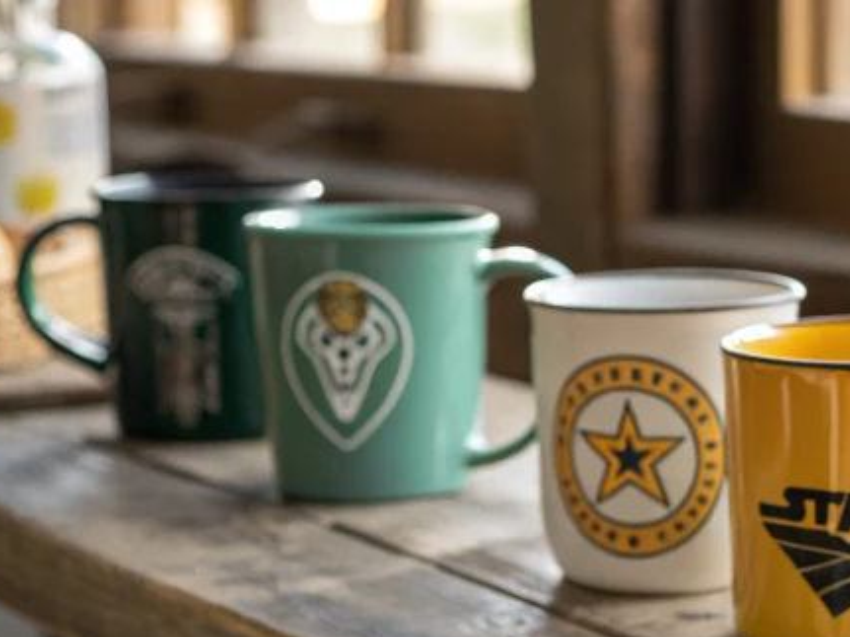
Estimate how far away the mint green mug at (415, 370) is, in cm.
132.3
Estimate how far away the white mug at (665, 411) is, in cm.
119.6
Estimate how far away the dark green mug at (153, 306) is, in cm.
143.7
